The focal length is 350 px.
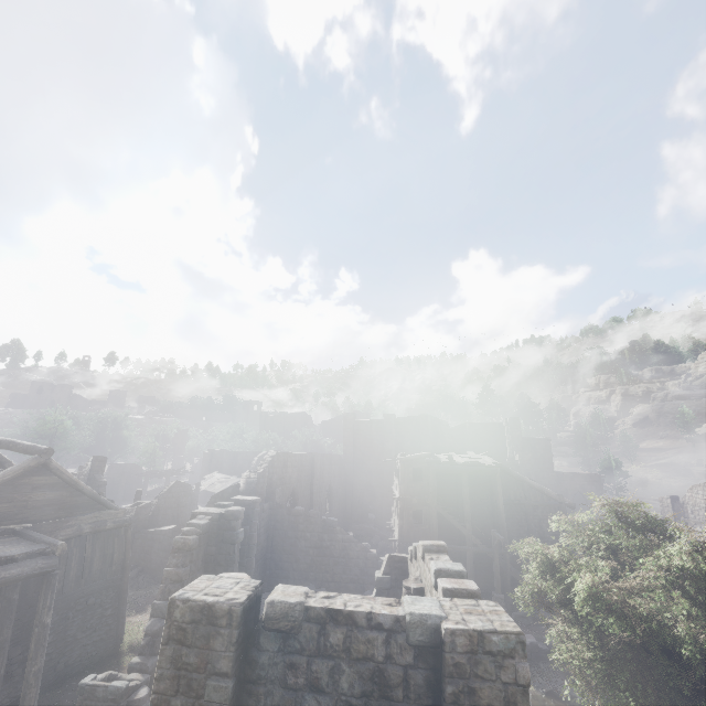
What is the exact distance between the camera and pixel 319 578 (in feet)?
76.2

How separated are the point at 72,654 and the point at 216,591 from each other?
14037 millimetres

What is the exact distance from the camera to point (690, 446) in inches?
3046

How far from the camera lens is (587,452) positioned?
6881 cm

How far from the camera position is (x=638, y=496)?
59406 millimetres

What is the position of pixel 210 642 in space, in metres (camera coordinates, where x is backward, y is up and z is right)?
(-5.88, -4.83, -2.38)

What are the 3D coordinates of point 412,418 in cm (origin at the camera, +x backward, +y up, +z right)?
(-4138, -769, 692)

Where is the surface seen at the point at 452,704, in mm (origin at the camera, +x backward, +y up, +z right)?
(-5449, -5424, 1541)

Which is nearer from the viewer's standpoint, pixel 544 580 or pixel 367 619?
pixel 367 619

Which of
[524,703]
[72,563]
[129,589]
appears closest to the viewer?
[524,703]

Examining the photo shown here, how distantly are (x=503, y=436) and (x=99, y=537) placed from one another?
145ft

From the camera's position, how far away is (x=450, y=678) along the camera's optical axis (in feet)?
18.2

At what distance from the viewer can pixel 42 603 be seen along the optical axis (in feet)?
38.1

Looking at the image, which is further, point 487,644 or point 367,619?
point 367,619

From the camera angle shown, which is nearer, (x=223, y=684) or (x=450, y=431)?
(x=223, y=684)

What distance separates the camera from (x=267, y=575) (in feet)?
76.2

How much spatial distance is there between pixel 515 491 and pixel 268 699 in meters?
25.1

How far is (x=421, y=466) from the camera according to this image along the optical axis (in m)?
25.4

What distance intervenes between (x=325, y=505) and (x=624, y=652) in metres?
28.5

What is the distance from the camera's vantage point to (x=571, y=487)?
1868 inches

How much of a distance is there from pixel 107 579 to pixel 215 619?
14.3 meters

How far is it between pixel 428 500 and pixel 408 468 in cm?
247

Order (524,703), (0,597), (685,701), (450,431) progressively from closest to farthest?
(524,703), (685,701), (0,597), (450,431)
